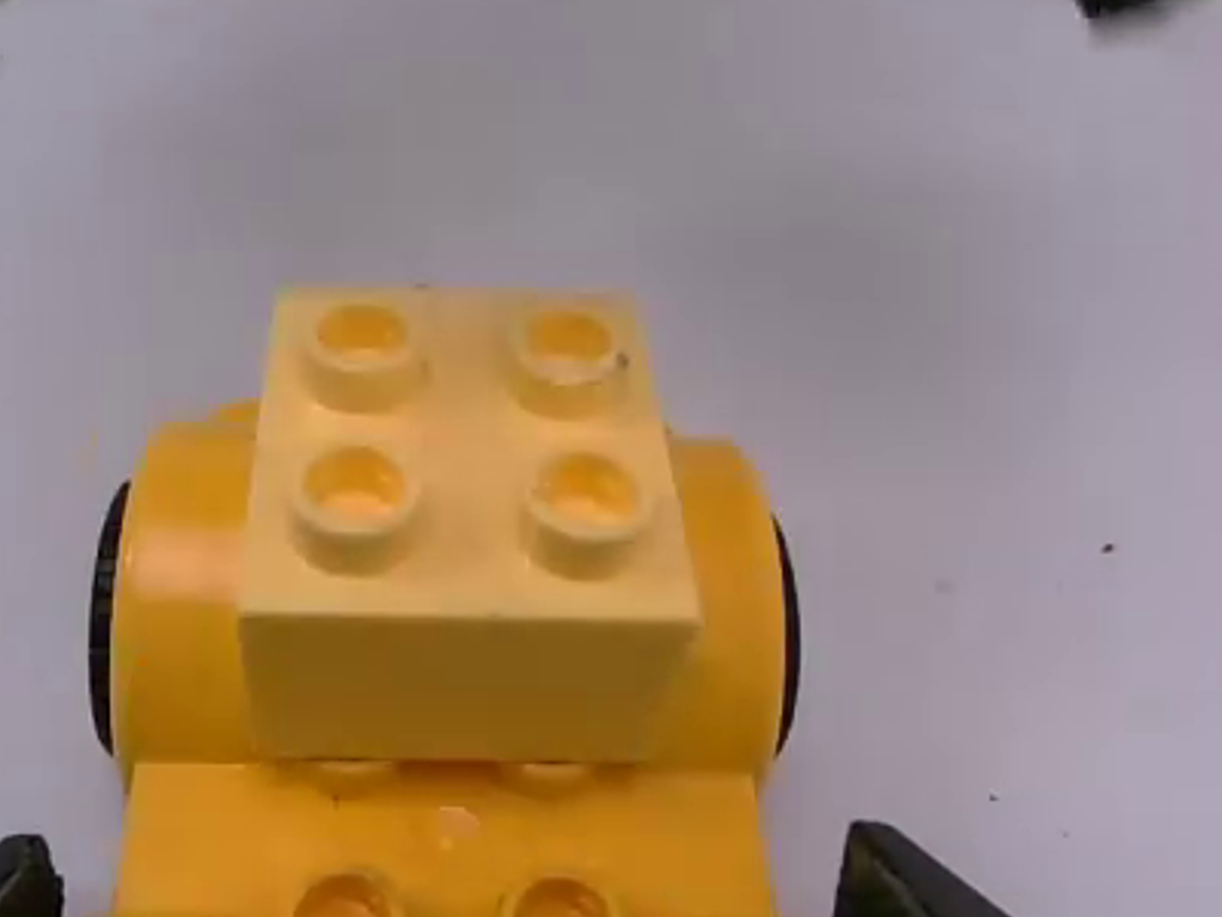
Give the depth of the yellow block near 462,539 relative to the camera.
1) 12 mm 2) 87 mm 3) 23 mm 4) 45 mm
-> 2)
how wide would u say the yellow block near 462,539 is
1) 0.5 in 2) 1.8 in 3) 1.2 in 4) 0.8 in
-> 3)
